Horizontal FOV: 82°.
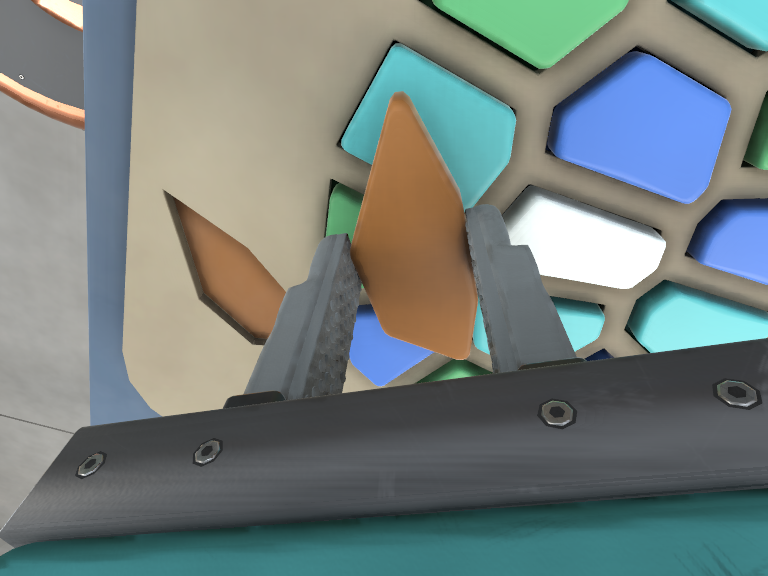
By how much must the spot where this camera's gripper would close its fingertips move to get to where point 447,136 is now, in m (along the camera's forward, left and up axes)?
(0.011, -0.014, 0.041)

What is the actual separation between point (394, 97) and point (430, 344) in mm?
86

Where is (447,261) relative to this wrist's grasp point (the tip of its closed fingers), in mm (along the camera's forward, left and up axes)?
(-9, -11, -6)

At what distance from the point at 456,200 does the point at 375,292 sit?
0.139ft

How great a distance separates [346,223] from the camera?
18.4 centimetres

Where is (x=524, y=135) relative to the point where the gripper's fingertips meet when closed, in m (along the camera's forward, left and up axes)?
(0.017, -0.044, 0.044)

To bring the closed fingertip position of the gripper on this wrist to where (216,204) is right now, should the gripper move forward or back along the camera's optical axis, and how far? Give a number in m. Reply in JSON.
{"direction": "forward", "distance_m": 0.040}

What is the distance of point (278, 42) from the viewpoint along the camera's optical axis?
0.509 feet

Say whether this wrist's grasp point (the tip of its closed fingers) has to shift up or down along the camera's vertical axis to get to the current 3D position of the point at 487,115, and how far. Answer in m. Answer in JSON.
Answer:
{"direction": "up", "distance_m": 0.047}

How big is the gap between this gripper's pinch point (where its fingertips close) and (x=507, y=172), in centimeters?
5.7

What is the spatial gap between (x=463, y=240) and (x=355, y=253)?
0.035 metres

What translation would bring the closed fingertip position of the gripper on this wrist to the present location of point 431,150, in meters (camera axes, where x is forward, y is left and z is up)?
(-0.029, -0.004, 0.024)

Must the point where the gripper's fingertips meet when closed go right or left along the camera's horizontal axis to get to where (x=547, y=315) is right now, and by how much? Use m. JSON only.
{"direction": "right", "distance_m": 0.024}

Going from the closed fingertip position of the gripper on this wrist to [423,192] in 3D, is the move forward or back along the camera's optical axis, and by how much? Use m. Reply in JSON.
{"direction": "back", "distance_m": 0.022}

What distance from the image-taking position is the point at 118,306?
268mm

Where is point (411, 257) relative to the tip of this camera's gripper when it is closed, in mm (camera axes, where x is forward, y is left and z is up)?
(-9, 0, -5)

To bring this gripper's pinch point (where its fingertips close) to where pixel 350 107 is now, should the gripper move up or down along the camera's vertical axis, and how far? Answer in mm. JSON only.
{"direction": "up", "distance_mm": 53}

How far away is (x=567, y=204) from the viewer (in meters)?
0.177

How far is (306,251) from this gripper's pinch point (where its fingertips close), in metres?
0.068

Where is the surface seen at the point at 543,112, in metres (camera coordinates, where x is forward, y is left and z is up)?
(0.163, -0.059, 0.065)
